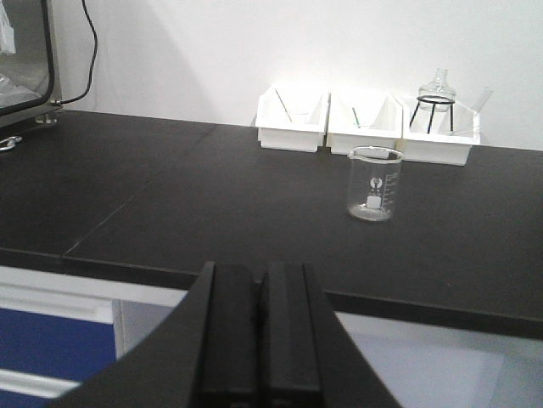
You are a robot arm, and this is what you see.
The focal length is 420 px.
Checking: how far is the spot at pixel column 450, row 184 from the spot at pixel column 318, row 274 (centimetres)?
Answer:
Approx. 43.4 cm.
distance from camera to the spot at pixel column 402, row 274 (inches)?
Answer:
Approx. 19.0 in.
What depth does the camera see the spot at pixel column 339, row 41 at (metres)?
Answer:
Approx. 1.062 m.
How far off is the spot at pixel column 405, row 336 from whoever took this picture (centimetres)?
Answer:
Approx. 44.7 cm.
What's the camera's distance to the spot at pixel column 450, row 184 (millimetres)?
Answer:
Approx. 785 mm.
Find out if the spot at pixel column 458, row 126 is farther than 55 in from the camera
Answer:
No.
